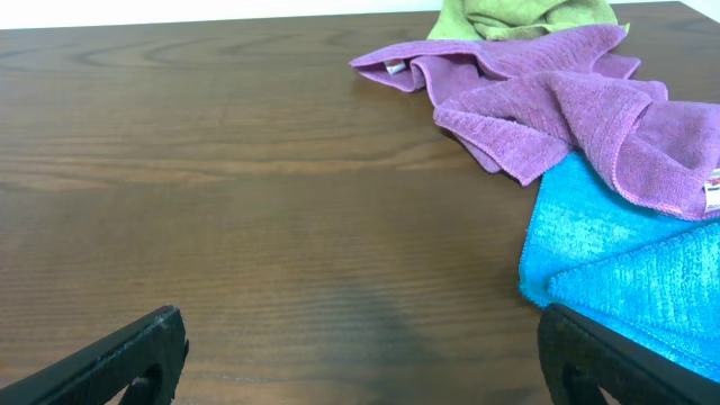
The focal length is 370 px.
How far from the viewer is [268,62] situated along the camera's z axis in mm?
449

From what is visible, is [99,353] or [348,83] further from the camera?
[348,83]

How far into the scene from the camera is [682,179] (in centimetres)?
25.0

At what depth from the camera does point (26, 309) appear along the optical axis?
0.767 feet

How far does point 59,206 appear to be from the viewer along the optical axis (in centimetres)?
29.3

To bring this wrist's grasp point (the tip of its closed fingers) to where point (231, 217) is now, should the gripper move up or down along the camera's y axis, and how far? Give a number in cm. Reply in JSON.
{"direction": "up", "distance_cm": 2.2}

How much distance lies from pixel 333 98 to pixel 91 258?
10.31 inches

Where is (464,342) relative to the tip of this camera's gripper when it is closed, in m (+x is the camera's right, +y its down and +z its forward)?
(0.064, 0.050, 0.122)

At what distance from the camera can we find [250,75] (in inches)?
16.80

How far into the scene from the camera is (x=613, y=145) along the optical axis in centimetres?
25.9

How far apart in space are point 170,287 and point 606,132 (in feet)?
1.073

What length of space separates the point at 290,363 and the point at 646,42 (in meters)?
0.579

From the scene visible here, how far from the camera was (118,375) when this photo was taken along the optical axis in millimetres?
70

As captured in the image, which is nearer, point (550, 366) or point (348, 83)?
point (550, 366)

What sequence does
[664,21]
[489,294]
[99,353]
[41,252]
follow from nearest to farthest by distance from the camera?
[99,353] → [489,294] → [41,252] → [664,21]

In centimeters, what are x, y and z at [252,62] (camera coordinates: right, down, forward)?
(-12.8, -17.1, 44.9)

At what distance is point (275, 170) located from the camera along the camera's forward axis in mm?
320

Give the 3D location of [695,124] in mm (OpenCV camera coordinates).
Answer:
(249, -56, 266)

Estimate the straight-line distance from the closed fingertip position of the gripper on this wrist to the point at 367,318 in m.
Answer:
0.139

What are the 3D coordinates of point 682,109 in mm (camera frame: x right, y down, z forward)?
(253, -71, 281)

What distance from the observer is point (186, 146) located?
0.342 metres

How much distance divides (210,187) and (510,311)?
0.247 meters

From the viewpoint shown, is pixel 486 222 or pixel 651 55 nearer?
pixel 486 222

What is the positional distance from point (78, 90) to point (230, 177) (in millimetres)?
251

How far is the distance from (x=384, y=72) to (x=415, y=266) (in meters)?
0.253

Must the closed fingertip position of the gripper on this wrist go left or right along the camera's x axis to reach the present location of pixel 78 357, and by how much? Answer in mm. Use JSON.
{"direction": "left", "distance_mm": 51}

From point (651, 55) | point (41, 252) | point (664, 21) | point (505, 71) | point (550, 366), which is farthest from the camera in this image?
point (664, 21)
